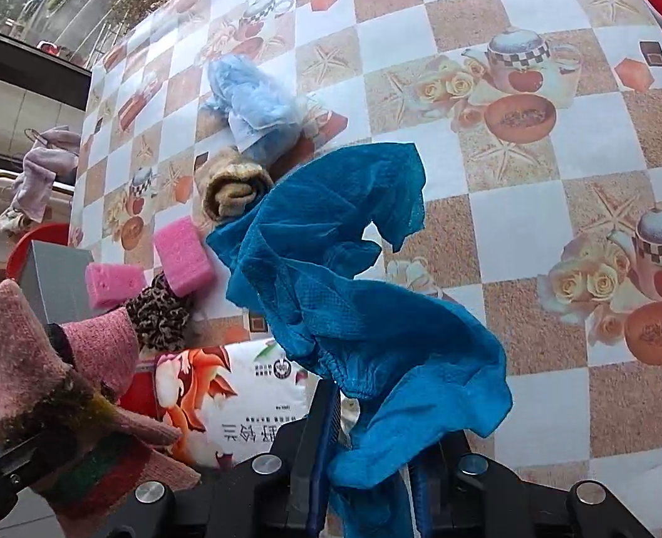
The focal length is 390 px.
Prompt: how far is it the crumpled blue cloth @ (361, 289) to the printed packet @ (235, 396)
No need to be exact.
Response: Roughly 18 cm.

Prompt: Please report the distance between the lens and the spot at (433, 322). No need to be exact.
Response: About 10 cm.

Prompt: please estimate depth for the spot at (532, 99)
No need to be exact.
Response: I'd say 23 cm.

Prompt: What's the distance between the spot at (532, 99) and the spot at (267, 491)? No need to be exact.
Response: Close to 28 cm.

Prompt: Quick one: the crumpled blue cloth @ (361, 289) or the printed packet @ (235, 396), which is farther out from the camera?
Response: The printed packet sits farther back.

Prompt: What's the distance to the spot at (267, 491) from the camera position? No need to be exact.
Response: 7 cm.

Prompt: Distance, the spot at (505, 34) to the spot at (94, 118)? No need to be exact.
Response: Estimated: 62 cm.

